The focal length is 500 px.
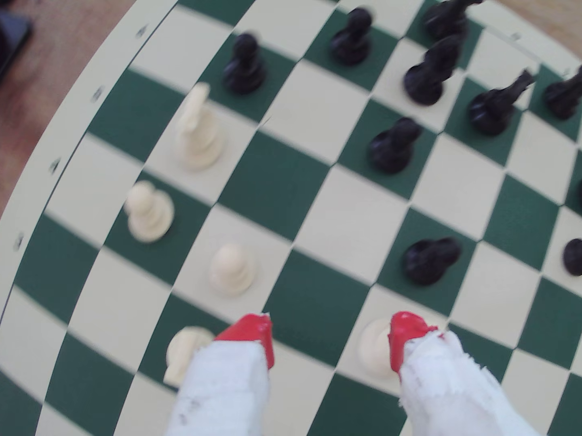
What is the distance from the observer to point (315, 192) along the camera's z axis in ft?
0.686

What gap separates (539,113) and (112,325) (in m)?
0.230

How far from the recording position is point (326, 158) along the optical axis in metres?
0.213

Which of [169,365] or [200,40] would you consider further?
[200,40]

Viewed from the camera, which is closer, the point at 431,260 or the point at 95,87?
the point at 431,260

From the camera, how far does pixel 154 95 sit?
0.214 m

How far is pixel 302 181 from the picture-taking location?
0.210 metres

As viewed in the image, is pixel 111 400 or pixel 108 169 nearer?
pixel 111 400

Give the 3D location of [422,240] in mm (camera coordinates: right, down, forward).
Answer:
(54, 9, 202)

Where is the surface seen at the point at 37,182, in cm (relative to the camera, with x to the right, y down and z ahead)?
(-12.0, -1.7, 20.1)

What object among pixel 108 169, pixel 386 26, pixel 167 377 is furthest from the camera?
pixel 386 26

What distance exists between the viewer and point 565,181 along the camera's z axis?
22.1cm

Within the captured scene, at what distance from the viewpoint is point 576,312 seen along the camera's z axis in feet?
0.671

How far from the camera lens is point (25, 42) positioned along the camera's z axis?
0.218 metres

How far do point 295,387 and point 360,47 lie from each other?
0.501 ft

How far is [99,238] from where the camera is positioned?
0.649 ft

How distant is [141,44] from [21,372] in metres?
0.166

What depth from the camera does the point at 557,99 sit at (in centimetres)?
22.2

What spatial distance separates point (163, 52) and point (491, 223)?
0.174 m

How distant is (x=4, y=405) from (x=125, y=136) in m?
0.143

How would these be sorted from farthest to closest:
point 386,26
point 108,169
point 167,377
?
1. point 386,26
2. point 108,169
3. point 167,377

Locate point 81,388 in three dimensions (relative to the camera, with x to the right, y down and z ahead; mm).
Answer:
(-92, 71, 181)

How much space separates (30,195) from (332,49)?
15.9 cm
